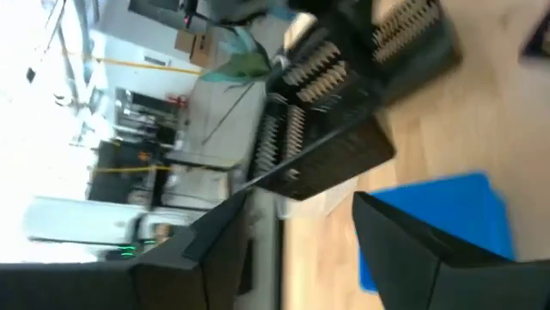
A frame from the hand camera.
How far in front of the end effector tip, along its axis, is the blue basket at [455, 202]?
15.7 cm in the pointing direction.
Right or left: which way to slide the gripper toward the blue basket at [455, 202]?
Pretty sure it's right.
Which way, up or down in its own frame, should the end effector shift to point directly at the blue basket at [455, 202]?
Shift down.
